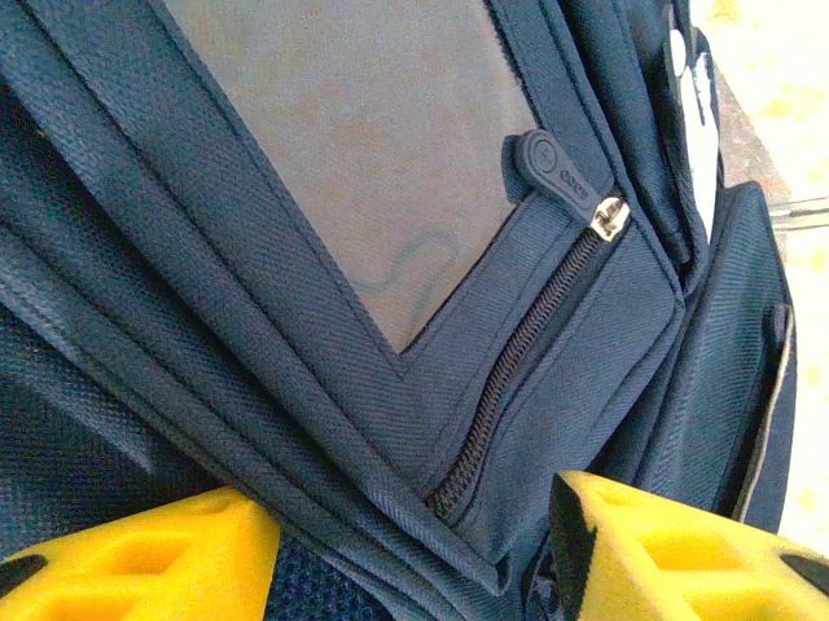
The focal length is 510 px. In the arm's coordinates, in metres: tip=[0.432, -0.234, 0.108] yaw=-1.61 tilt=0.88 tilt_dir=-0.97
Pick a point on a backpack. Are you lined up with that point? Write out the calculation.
Backpack: at (194, 346)
Spot straight below the gripper: (414, 500)
Error right in the image ≈ -0.037 m
Error up in the image ≈ 0.030 m
Image right, in the arm's axes = (cos(yaw), sin(yaw)) = (cos(-1.61), sin(-1.61)) = (-0.039, -0.999)
Image up, in the arm's axes = (-sin(yaw), cos(yaw)) = (0.999, -0.039)
Move = error right * image right + error up * image up = -0.037 * (-0.039, -0.999) + 0.030 * (0.999, -0.039) = (0.031, 0.036) m
New position = tip + move = (0.432, -0.234) + (0.031, 0.036) = (0.463, -0.198) m
Length of the move = sqrt(0.031^2 + 0.036^2) = 0.048 m
Lined up (within 0.02 m)? 0.048 >= 0.02, so no
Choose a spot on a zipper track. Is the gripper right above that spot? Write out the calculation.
Zipper track: at (442, 501)
Spot straight below the gripper: (414, 500)
Error right in the image ≈ 0.011 m
Error up in the image ≈ -0.005 m
Image right, in the arm's axes = (cos(yaw), sin(yaw)) = (cos(-1.61), sin(-1.61)) = (-0.039, -0.999)
Image up, in the arm's axes = (-sin(yaw), cos(yaw)) = (0.999, -0.039)
Move = error right * image right + error up * image up = 0.011 * (-0.039, -0.999) + (-0.005) * (0.999, -0.039) = (-0.005, -0.011) m
New position = tip + move = (0.432, -0.234) + (-0.005, -0.011) = (0.427, -0.245) m
Length of the move = sqrt((-0.005)^2 + (-0.011)^2) = 0.012 m
Lined up (within 0.02 m)? 0.012 < 0.02, so yes
